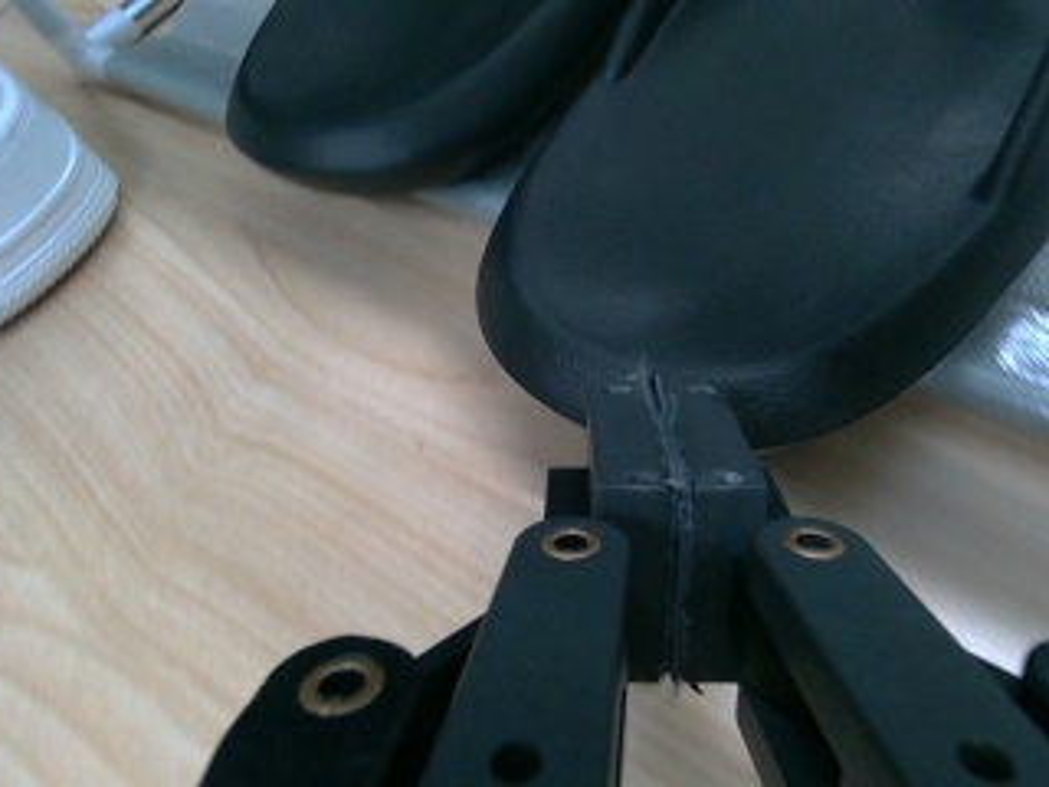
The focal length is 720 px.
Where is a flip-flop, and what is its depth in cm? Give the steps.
Position in the image: (391, 90)
Edge pixels: (234, 95), (568, 95)
Size in pixels = 568 - 234 = 334 px
Actual size ≈ 8.1 cm
Depth = focal length · actual size / size in pixels = 720 · 8.1 / 334 = 17.5 cm
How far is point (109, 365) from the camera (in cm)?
18.5
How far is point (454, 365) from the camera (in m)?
0.165
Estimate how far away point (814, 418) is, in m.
0.098
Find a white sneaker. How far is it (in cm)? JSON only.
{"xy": [8, 191], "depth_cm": 18.2}
